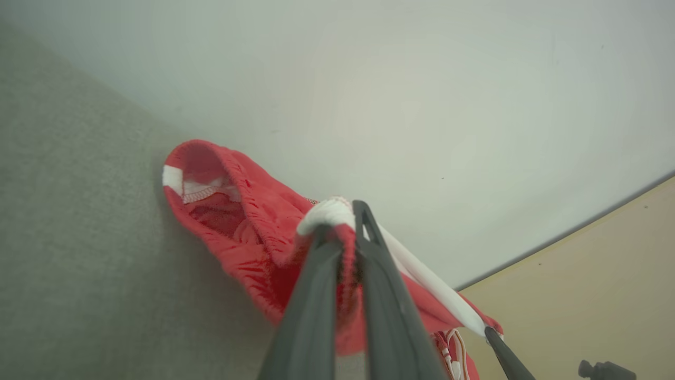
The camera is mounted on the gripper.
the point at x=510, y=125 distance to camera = 54.9 cm.
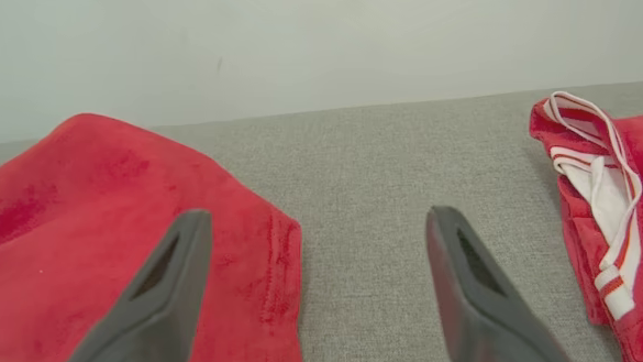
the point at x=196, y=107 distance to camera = 67.5 cm.
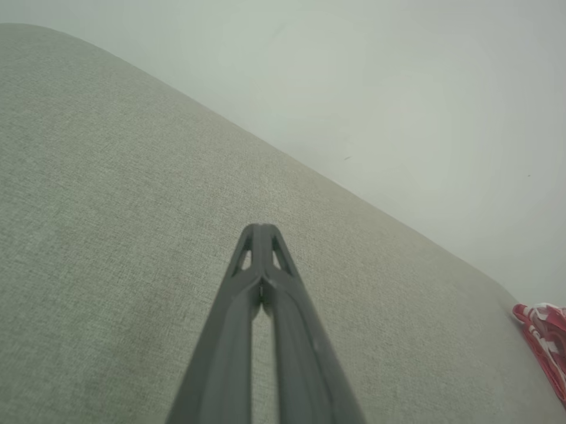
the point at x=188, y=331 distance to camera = 16.5 cm.
